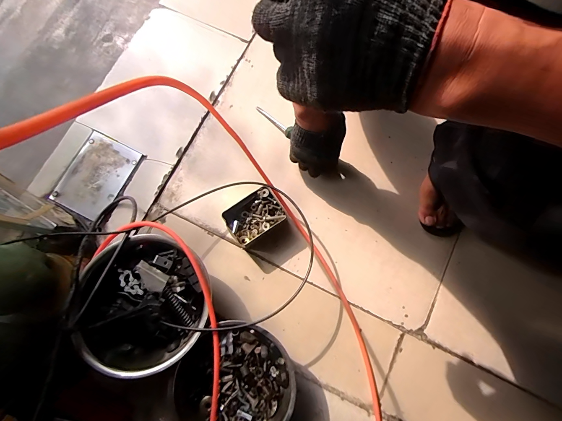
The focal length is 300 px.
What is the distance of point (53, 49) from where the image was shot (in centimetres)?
73.7

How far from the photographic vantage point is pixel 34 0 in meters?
0.930

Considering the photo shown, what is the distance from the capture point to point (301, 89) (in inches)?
8.93

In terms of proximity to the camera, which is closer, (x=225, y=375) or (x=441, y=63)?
(x=441, y=63)

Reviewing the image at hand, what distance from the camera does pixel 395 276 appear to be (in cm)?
60.2

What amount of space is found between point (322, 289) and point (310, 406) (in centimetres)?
21.0

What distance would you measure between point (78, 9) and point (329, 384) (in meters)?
1.063

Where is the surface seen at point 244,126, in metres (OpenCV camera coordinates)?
(-0.082, -0.187, 0.667)

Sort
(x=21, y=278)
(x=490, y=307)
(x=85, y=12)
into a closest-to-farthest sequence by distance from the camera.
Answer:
(x=21, y=278) → (x=490, y=307) → (x=85, y=12)

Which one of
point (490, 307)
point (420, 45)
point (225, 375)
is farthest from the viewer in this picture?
point (490, 307)

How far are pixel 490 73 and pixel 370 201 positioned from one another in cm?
46.4

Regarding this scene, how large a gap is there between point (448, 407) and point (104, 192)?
0.795m

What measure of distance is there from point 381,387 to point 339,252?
0.260 meters

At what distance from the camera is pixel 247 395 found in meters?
0.521

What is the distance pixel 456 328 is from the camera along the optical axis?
0.579 metres

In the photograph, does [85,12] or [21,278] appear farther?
[85,12]

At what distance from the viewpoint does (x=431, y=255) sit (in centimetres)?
60.5

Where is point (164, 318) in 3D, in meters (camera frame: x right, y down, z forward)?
(-0.199, 0.184, 0.510)

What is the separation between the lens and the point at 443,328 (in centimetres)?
57.9

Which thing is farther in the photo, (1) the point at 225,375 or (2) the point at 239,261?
(2) the point at 239,261

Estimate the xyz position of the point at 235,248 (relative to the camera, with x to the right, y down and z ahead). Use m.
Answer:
(-0.094, 0.078, 0.616)

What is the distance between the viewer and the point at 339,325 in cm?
58.3
